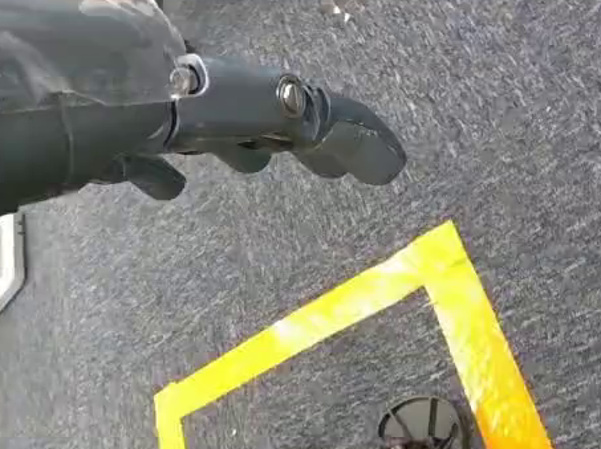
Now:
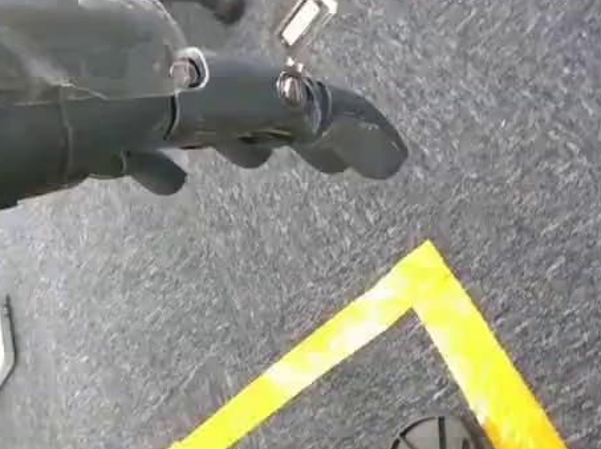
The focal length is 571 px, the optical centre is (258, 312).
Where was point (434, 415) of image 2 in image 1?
[428, 395]
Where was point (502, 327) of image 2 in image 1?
[509, 320]
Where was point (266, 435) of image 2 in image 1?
[260, 389]
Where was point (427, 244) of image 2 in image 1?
[449, 224]
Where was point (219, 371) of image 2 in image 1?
[223, 320]
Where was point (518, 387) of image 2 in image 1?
[514, 381]
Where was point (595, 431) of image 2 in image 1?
[583, 435]
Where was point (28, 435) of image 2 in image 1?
[31, 353]
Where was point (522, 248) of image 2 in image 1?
[543, 243]
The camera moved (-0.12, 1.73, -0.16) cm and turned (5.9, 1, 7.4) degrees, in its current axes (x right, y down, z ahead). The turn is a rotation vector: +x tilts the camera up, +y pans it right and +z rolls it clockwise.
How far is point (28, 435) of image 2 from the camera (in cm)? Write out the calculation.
Match in image 1: (31, 353)
Lens distortion: small
Without the rotation = (31, 353) rotated by (-5.9, -1, -7.4) degrees = (27, 444)
Shift in y = 444 - 435 = 9 px, too small to triangulate
Estimated depth ≈ 121.4 cm
